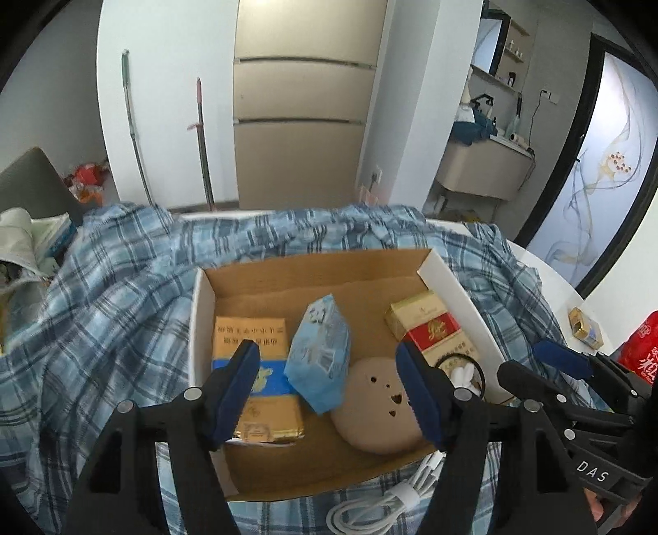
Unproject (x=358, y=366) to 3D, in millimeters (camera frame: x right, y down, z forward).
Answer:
(23, 70, 189)

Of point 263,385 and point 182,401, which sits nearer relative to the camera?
point 182,401

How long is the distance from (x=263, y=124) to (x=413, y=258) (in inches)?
32.93

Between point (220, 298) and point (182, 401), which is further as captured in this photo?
point (220, 298)

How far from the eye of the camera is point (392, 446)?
0.15 meters

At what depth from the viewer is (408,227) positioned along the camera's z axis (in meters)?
0.33

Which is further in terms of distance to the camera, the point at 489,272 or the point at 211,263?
the point at 489,272

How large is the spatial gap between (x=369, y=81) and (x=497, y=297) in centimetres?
90.4

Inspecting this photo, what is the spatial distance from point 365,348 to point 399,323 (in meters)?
0.04

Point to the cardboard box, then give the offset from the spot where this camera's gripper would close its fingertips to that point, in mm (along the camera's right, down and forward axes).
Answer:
[312, 268], offset (-16, -44, 110)

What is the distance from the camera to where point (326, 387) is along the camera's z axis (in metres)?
0.15

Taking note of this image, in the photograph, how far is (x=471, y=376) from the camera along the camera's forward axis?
0.18 metres

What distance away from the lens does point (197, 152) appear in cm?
121.9

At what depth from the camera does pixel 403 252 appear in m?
0.26

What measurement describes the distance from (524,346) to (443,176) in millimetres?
1334

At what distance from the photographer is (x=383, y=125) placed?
123.3cm

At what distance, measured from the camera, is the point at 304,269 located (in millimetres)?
238

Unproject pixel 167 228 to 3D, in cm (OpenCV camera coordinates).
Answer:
(-21.5, -6.5, 28.3)
